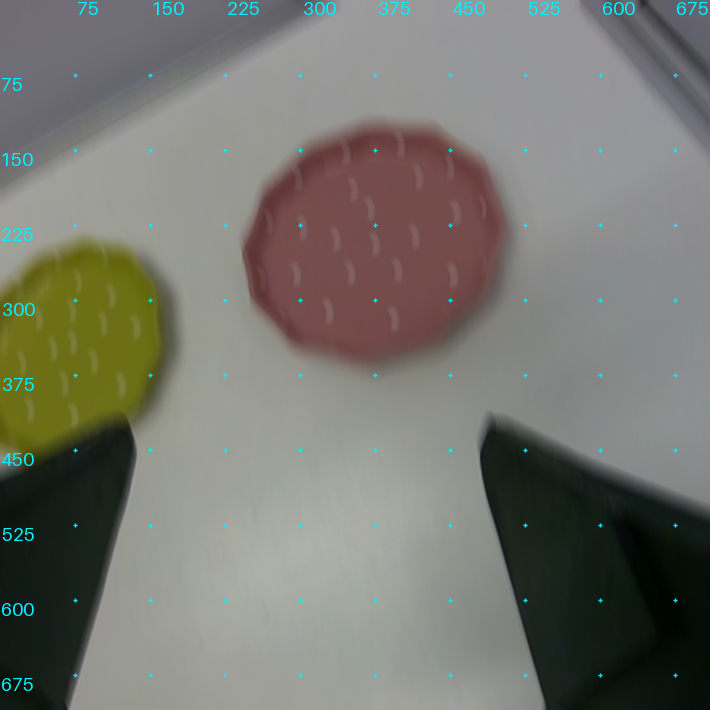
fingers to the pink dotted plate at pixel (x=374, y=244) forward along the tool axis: 10.6in
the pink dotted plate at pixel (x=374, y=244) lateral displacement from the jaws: right: 2.1in
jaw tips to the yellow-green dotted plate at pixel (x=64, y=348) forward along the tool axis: 9.8in
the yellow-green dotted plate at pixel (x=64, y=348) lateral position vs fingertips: left: 8.2in
